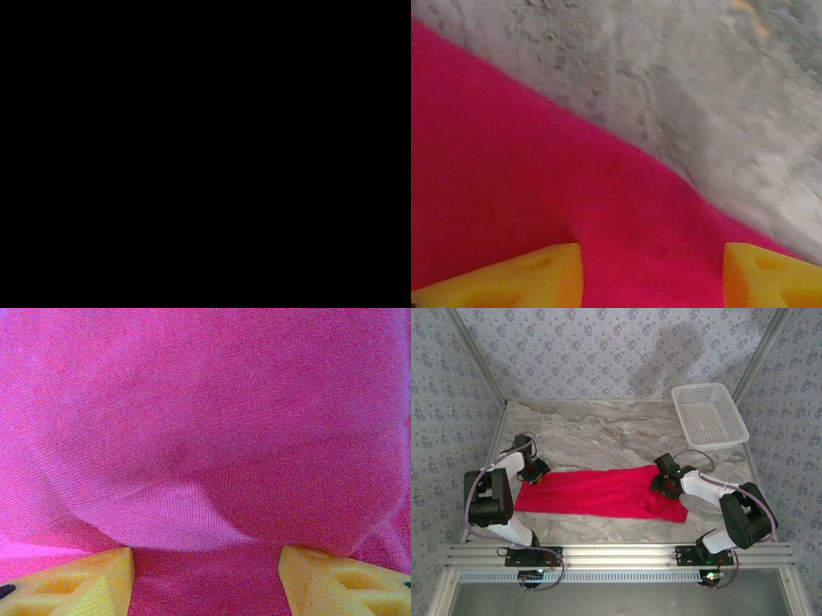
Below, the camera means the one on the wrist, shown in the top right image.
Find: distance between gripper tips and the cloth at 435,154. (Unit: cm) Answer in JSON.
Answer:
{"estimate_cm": 5.2}
